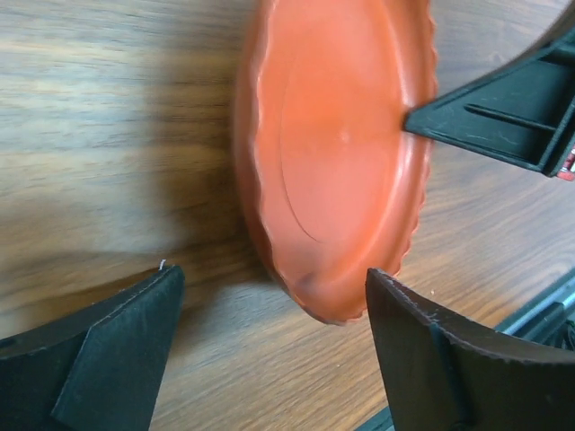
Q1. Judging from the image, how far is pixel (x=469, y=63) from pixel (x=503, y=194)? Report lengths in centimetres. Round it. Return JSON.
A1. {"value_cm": 13}

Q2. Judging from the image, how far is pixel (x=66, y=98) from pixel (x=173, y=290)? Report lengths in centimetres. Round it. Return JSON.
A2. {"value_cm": 8}

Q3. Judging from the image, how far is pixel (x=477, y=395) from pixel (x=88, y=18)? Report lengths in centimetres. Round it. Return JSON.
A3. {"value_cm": 16}

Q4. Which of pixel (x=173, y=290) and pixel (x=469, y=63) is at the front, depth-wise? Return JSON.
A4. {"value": "pixel (x=173, y=290)"}

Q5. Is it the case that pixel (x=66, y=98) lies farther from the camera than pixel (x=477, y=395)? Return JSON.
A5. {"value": true}

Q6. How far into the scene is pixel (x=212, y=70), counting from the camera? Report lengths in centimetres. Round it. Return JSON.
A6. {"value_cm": 15}

